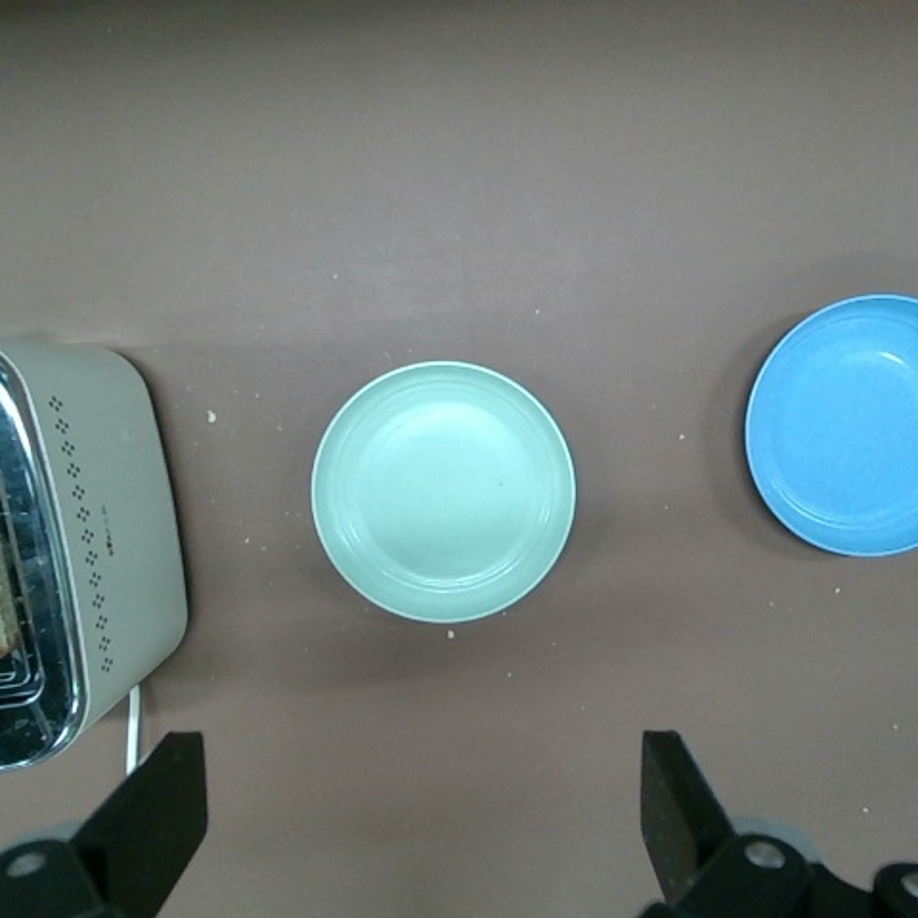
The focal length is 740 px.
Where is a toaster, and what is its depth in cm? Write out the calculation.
Pixel: (56, 421)
Endpoints: (21, 341), (21, 767)
Size in the image = 767 - 341 = 426 px
Physical size ≈ 24.5 cm
Depth = focal length × physical size / size in the image = 740 × 24.5 / 426 = 42.6 cm
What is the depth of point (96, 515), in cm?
44.9
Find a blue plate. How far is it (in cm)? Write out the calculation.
Pixel: (876, 415)
Endpoints: (874, 295), (874, 555)
Size in the image = 555 - 295 = 260 px
Physical size ≈ 19.9 cm
Depth = focal length × physical size / size in the image = 740 × 19.9 / 260 = 56.6 cm
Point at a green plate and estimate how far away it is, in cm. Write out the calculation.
Pixel: (442, 467)
Endpoints: (351, 400), (535, 584)
Size in the image = √((535 - 351)² + (584 - 400)²) = 260 px
Physical size ≈ 19.8 cm
Depth = focal length × physical size / size in the image = 740 × 19.8 / 260 = 56.4 cm
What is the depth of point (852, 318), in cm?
55.8
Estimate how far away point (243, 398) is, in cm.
57.5
